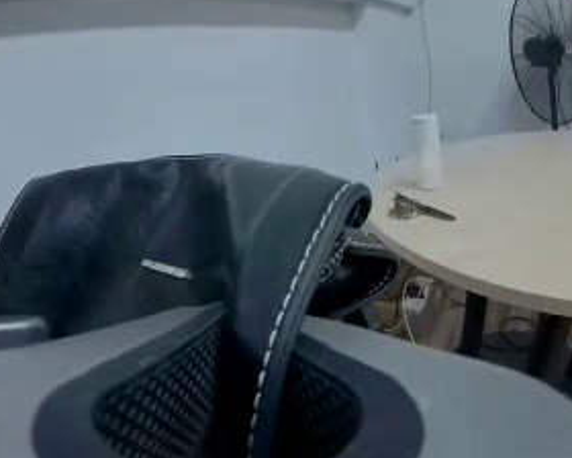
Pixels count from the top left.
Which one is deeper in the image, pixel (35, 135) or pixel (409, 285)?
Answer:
pixel (409, 285)
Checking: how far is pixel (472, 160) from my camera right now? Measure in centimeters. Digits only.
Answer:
83.0
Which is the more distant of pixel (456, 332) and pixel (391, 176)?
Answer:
pixel (456, 332)
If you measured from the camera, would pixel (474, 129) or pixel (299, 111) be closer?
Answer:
pixel (299, 111)
